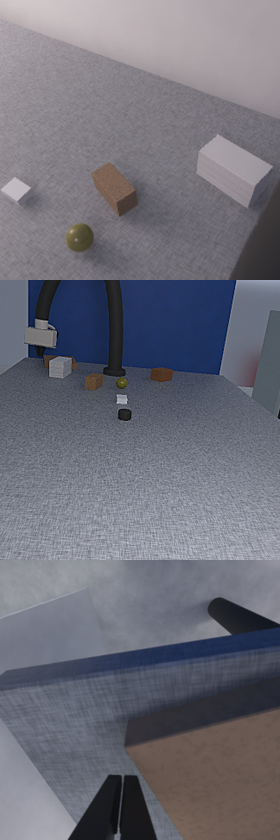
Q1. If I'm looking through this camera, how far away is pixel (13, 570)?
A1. About 89.6 cm from the camera.

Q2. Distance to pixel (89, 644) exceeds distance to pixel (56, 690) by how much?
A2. 73.3 cm, approximately.

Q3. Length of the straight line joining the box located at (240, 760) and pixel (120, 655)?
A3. It's about 8.9 cm.

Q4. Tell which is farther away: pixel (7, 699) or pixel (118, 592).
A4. Pixel (118, 592) sits farther back.

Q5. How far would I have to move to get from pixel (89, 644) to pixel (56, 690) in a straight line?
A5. My estimate is 78.6 cm.

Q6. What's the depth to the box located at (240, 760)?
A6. The box located at (240, 760) sits about 10.4 cm away.

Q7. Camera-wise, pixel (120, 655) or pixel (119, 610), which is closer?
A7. Closer: pixel (120, 655)

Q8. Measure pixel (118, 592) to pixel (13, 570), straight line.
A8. ~47.6 cm

